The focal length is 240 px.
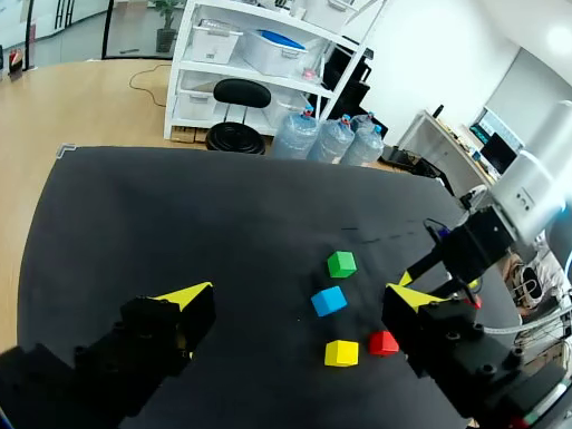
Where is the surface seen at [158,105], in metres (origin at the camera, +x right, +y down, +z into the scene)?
(-1.109, -0.916, 1.645)

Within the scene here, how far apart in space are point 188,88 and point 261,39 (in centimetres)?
62.5

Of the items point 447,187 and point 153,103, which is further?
point 447,187

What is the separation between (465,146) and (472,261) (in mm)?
2714

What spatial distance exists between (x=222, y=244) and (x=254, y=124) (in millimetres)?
1472

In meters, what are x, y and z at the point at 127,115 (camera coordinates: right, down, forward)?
(-1.283, -0.765, 1.441)

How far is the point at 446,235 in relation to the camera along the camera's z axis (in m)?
0.250

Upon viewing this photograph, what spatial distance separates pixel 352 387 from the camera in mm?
237

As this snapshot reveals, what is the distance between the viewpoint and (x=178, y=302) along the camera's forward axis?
0.081 metres

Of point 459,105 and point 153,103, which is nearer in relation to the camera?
point 153,103

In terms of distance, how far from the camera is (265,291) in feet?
0.960

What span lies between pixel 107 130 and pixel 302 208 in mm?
1707

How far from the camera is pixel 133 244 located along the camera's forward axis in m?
0.255

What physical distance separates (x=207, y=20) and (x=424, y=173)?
2645 mm

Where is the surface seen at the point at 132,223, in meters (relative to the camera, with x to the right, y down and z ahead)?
(-0.210, 0.015, 0.271)

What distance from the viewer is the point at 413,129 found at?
251.6cm

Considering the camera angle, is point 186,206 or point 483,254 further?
point 186,206

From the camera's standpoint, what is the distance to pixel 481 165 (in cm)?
195.3

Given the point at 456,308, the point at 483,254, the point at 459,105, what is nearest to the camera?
the point at 456,308

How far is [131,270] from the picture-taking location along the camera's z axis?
0.235 metres

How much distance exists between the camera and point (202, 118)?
144.2 cm

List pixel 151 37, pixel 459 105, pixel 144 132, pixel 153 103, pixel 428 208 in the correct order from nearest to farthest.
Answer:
pixel 428 208, pixel 144 132, pixel 153 103, pixel 151 37, pixel 459 105

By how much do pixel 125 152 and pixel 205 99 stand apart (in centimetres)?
120.7
